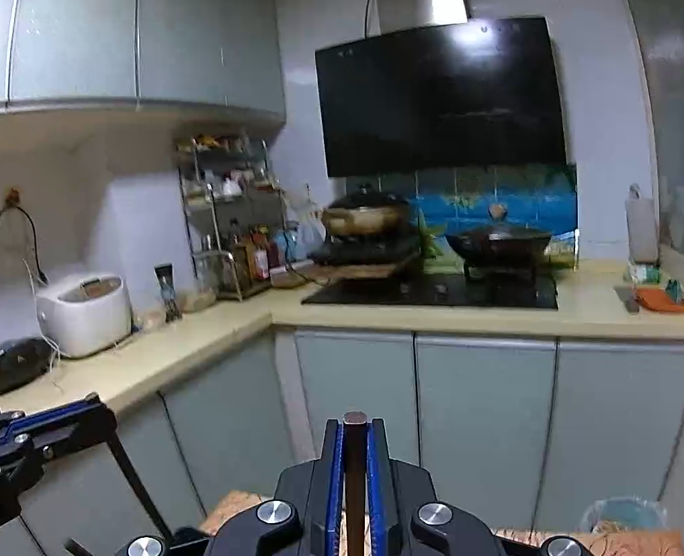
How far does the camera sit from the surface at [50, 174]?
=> 114.7cm
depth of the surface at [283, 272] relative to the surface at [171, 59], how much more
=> 36.5cm
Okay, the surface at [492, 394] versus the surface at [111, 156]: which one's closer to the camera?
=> the surface at [492, 394]
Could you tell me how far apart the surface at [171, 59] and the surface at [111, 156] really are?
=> 35.8cm
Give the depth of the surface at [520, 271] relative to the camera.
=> 116.1cm
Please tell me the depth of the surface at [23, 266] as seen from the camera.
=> 106.2cm
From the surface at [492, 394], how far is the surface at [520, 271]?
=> 40.2cm
